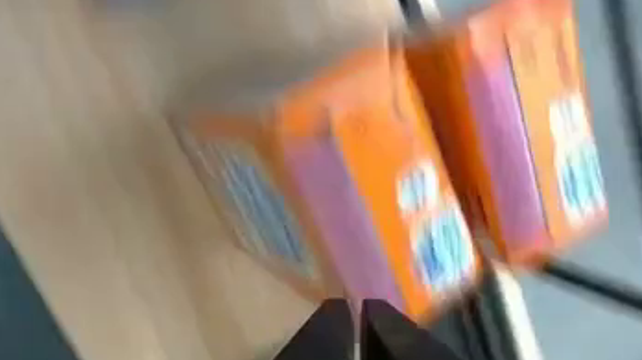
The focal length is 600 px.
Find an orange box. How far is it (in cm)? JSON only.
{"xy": [495, 63], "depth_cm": 15.5}
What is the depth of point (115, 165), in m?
0.242
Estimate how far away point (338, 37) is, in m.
0.269
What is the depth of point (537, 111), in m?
0.163
